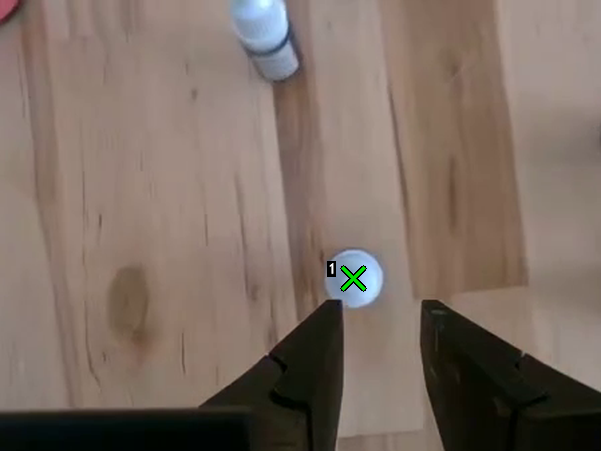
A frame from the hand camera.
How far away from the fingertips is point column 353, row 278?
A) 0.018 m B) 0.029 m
A
